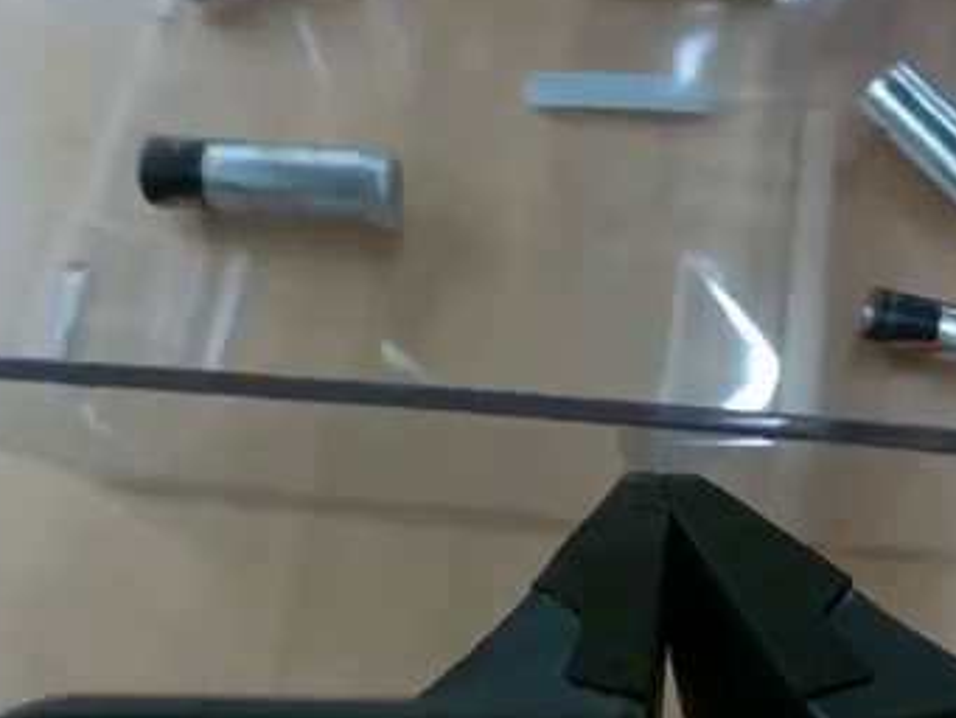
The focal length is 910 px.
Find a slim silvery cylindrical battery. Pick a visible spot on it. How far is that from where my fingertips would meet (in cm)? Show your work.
Where the fingertips would meet: at (673, 518), depth ≈ 11.0 cm
Slim silvery cylindrical battery: at (337, 183), depth ≈ 19.1 cm
Ahead = object depth − fingertip depth = 19.1 − 11.0 = 8.1 cm
Right of the fingertips ≈ -6.3 cm
Down from the fingertips ≈ -5.6 cm
Straight-line distance = √(ahead² + right² + down²) = √(8.1² + (-6.3)² + (-5.6)²) = 11.7 cm
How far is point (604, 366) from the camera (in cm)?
18.1
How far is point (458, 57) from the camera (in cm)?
21.0
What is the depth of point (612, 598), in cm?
7.1
